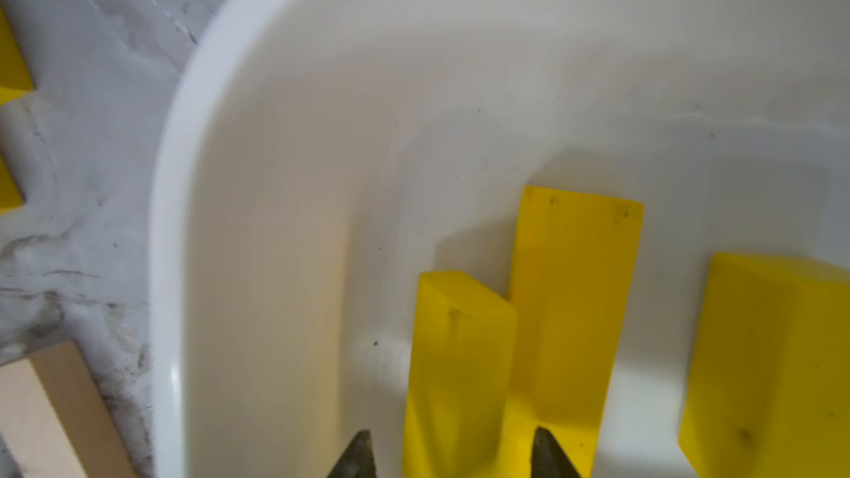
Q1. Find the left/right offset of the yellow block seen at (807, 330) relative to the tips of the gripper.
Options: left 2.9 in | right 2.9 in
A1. right 2.9 in

